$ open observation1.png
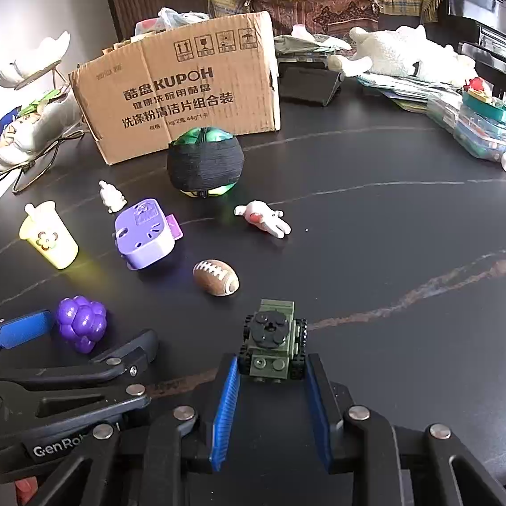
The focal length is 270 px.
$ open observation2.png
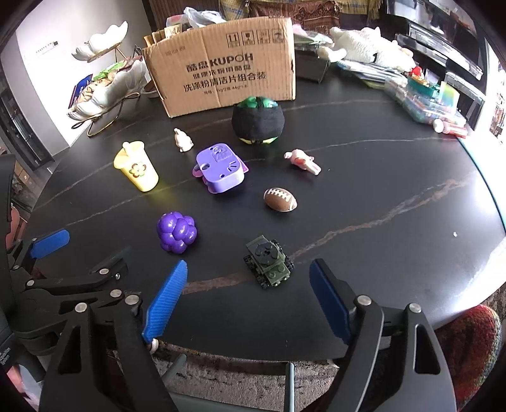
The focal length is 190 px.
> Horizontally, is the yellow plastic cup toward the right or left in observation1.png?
left
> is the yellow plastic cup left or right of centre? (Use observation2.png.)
left
